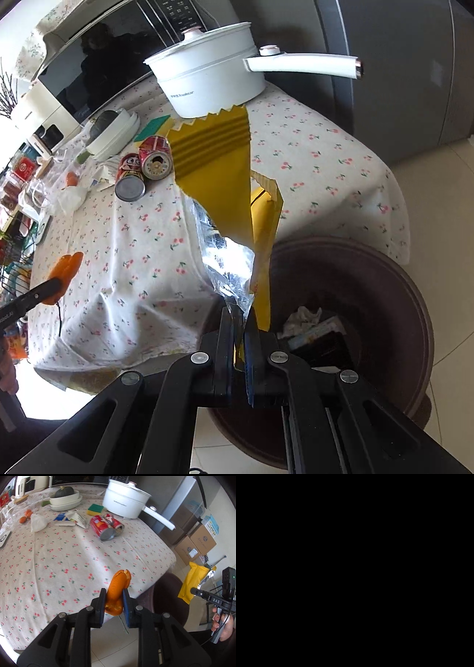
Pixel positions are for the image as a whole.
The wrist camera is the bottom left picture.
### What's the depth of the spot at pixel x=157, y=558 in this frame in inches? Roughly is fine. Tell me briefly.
12 in, roughly.

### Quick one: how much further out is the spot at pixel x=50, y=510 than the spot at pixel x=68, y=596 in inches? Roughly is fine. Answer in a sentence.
It's 5 in deeper.

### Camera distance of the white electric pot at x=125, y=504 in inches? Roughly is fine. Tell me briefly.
Estimated at 13 in.

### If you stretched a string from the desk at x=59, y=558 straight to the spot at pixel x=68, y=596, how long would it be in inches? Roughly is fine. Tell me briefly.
About 4 in apart.

